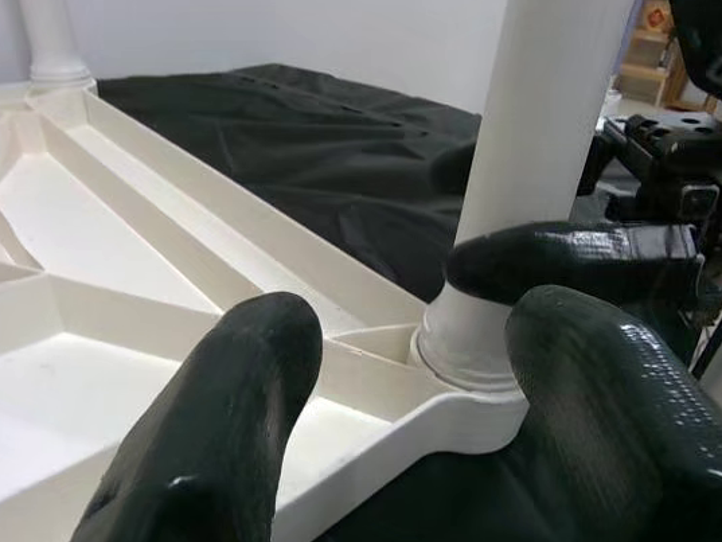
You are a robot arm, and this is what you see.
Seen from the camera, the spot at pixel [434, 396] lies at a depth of 22cm.
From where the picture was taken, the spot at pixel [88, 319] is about 25cm away.
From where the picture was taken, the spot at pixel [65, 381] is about 23cm away.
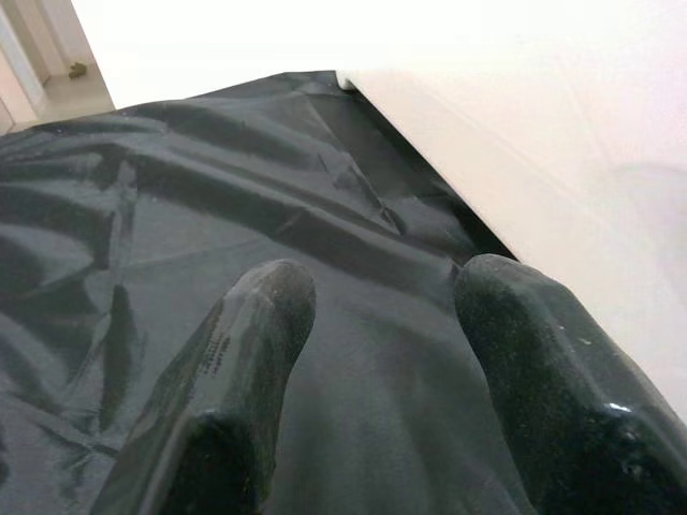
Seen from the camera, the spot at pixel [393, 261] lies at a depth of 27cm.
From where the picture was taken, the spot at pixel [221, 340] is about 7cm away.
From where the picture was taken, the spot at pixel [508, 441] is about 8cm away.
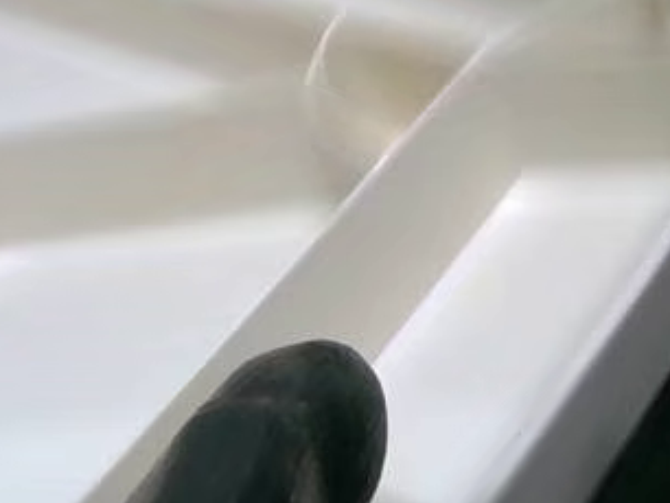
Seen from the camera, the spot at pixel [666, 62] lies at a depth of 15cm.
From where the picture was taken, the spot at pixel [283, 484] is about 7cm away.
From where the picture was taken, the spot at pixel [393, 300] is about 16cm away.
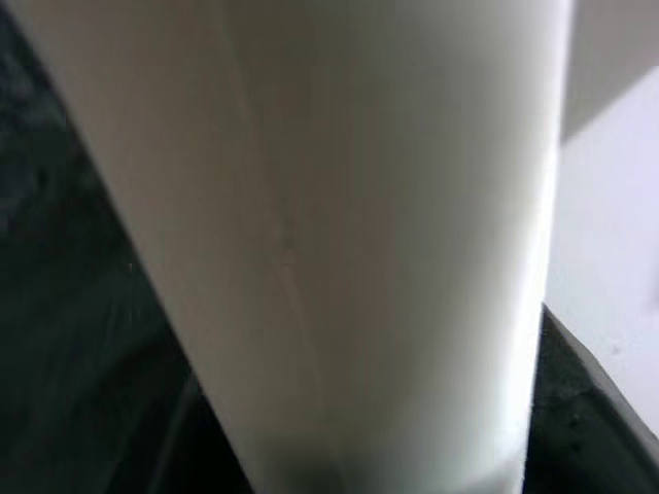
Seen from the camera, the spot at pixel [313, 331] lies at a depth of 5cm.
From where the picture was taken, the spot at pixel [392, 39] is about 4cm away.
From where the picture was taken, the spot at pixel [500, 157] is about 6cm away.
